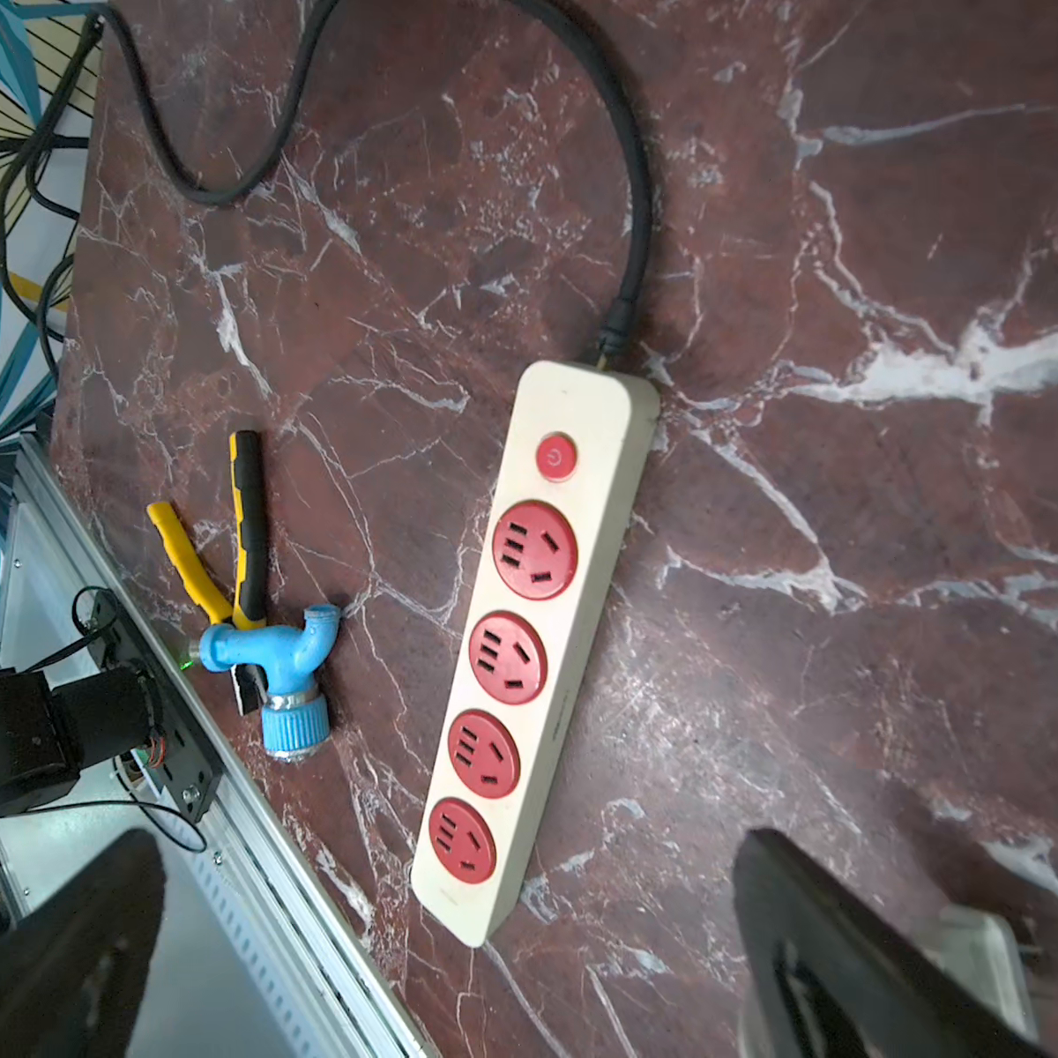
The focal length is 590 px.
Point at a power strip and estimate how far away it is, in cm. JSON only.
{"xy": [581, 428], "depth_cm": 21.5}
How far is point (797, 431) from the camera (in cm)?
19.9
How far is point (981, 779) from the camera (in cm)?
18.0
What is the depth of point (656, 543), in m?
0.23
